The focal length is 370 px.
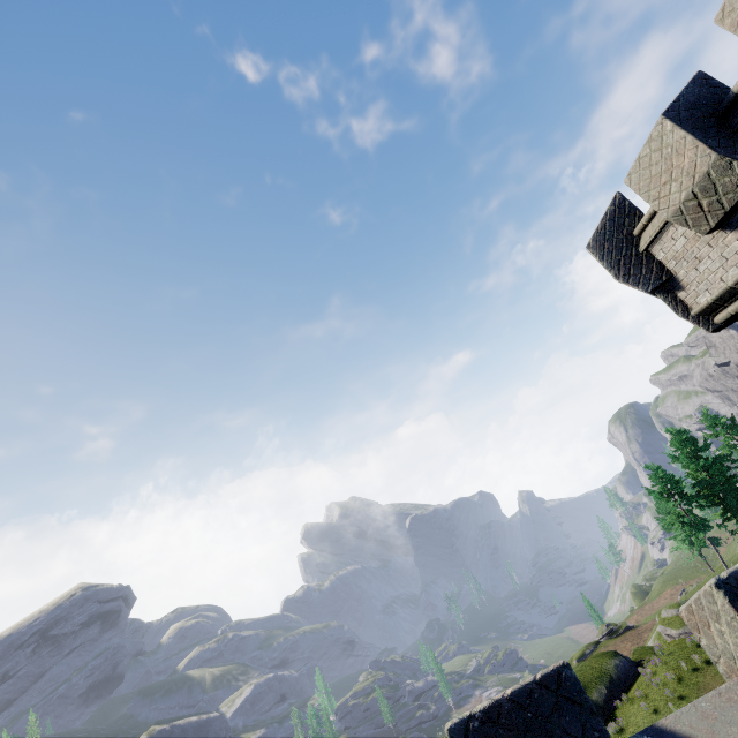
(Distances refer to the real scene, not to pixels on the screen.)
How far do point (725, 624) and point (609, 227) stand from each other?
7.90 meters

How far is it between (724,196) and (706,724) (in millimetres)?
7104

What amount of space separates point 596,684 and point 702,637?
37.4 m

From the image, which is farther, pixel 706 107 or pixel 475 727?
pixel 706 107

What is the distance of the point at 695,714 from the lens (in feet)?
11.9

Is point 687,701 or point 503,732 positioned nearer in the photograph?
point 503,732

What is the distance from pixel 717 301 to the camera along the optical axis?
23.6 ft

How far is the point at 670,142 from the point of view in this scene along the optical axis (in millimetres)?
6176

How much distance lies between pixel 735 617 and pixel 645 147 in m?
7.20

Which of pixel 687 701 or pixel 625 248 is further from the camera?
pixel 687 701

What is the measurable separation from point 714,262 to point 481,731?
8.41 m

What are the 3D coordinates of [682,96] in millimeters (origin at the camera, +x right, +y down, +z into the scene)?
(5250, -4573, 6188)

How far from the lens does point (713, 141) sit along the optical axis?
5723mm

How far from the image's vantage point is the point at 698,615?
13.6 feet

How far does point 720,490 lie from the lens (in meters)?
34.0

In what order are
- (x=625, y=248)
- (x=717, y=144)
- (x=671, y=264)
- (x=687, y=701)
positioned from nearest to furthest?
(x=717, y=144) < (x=671, y=264) < (x=625, y=248) < (x=687, y=701)

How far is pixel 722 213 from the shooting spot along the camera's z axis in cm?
616

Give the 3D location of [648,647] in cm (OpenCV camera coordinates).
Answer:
(2482, 2472, 3275)

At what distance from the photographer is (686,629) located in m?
29.4

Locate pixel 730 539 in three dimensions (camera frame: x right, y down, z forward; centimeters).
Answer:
(7293, 3431, 7444)

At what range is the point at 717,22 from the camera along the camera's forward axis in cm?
495

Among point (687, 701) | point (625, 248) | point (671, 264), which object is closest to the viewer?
point (671, 264)

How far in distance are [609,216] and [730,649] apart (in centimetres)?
825
